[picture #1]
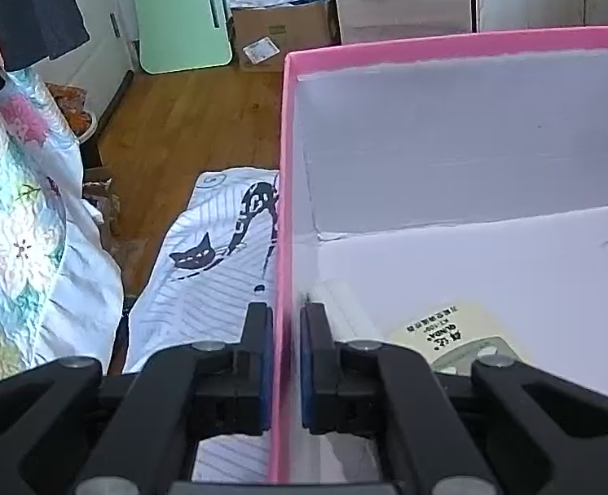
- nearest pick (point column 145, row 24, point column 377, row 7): Point column 377, row 7.
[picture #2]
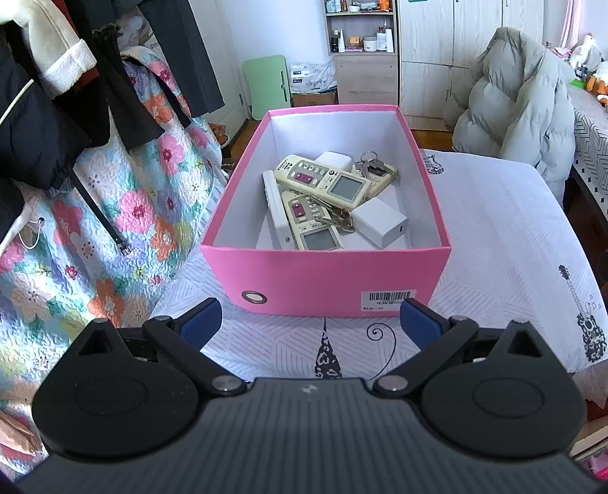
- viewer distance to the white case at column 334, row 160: 44 cm.
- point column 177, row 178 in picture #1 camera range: 173 cm.
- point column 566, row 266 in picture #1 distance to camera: 29 cm.
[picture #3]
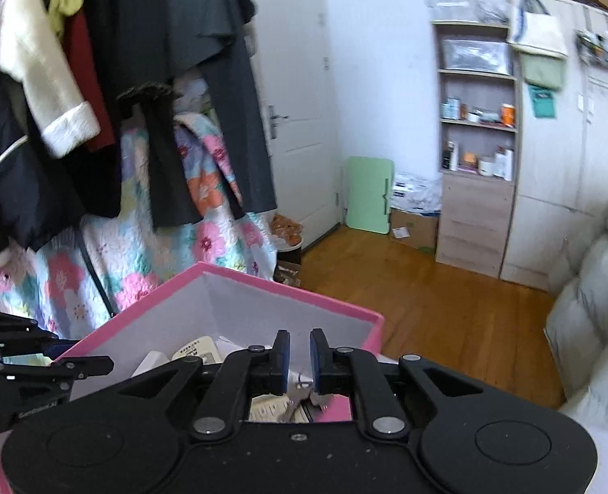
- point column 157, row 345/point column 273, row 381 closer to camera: Point column 273, row 381.
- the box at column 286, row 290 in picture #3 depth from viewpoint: 26 cm.
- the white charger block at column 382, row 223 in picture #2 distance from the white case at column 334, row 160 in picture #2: 15 cm.
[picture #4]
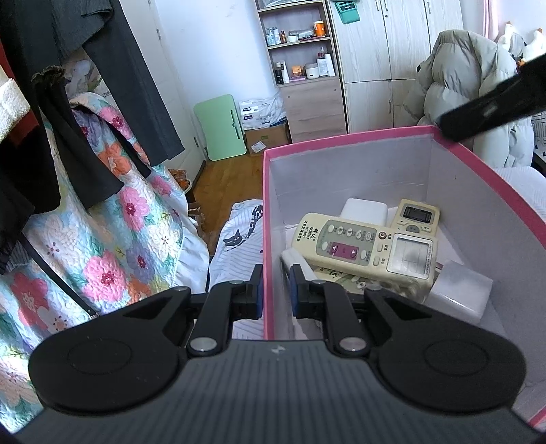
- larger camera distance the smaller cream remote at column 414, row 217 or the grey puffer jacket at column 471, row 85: The grey puffer jacket.
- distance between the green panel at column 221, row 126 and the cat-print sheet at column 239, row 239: 211 cm.
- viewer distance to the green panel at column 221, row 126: 222 cm.
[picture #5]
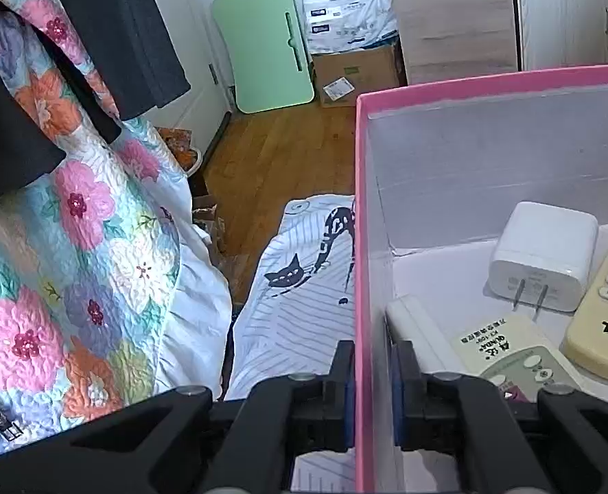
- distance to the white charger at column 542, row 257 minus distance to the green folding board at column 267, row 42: -196 cm.
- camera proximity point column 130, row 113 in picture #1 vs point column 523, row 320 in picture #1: Point column 523, row 320 in picture #1.
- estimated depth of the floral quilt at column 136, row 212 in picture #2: 80 cm.
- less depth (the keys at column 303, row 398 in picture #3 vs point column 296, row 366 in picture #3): The keys at column 303, row 398 in picture #3.
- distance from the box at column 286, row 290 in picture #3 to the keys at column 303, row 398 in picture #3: 10 cm.
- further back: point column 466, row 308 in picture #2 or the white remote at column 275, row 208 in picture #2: The white remote at column 275, row 208 in picture #2.
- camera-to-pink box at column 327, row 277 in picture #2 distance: 23 cm.
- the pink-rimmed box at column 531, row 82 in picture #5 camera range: 24 cm.
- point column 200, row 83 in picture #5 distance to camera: 214 cm.
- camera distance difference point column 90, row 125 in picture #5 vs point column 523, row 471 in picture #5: 85 cm.
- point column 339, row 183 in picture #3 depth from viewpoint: 242 cm.
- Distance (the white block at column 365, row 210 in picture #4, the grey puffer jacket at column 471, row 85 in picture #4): 81 cm.
